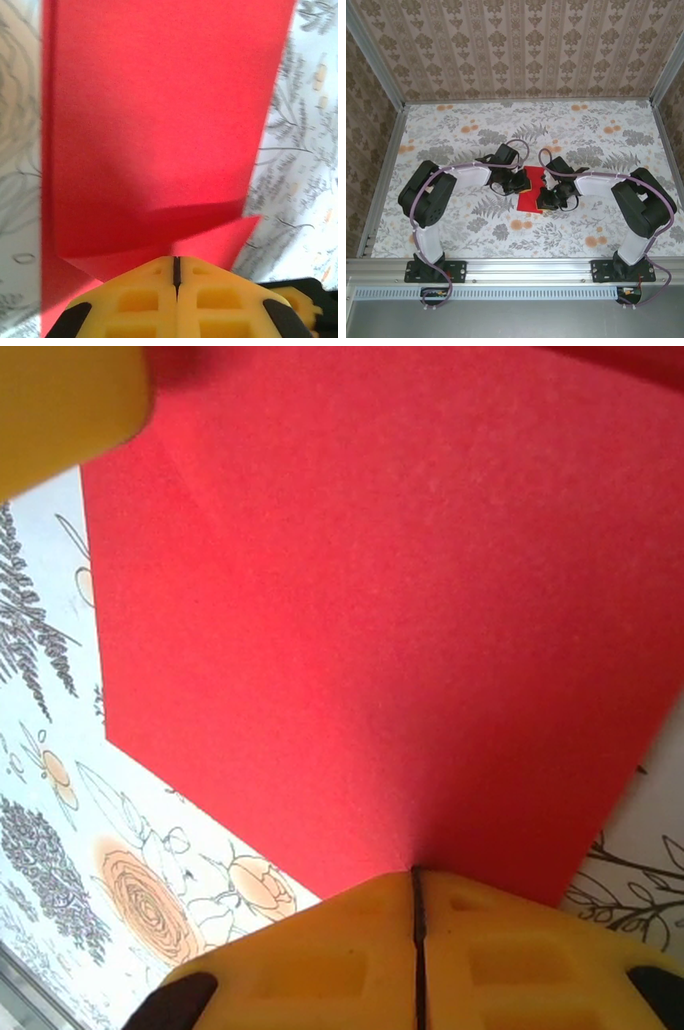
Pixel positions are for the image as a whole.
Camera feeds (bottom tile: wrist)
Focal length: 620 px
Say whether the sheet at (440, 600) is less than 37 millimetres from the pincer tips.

nope

